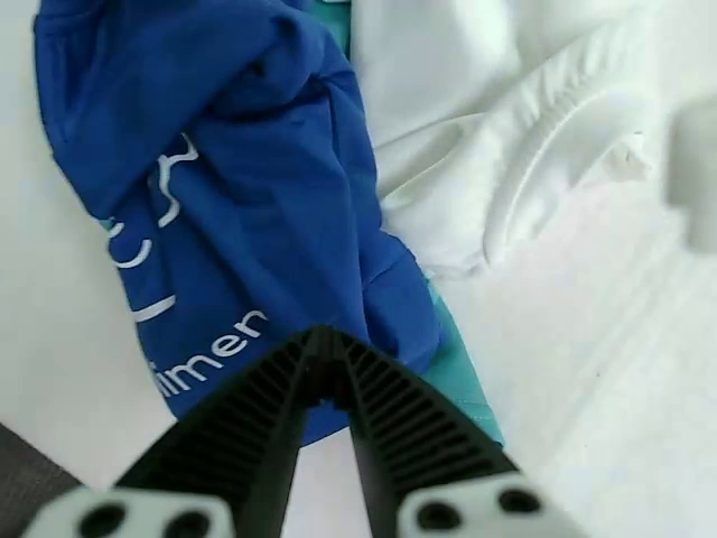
straight-line distance point x=681, y=276 to the crumpled blue shirt at x=259, y=168:
18.7 cm.
camera range to the crumpled blue shirt at x=259, y=168:
17.9 cm.
point x=167, y=128 depth:
18.0 cm.
far object point x=77, y=37 vs point x=610, y=92:
Point x=77, y=37.
distant one of point x=362, y=214, point x=149, y=420:
Point x=149, y=420.
point x=21, y=128 distance from viewpoint:
27.6 cm.
point x=681, y=276 camera depth:
22.3 cm.
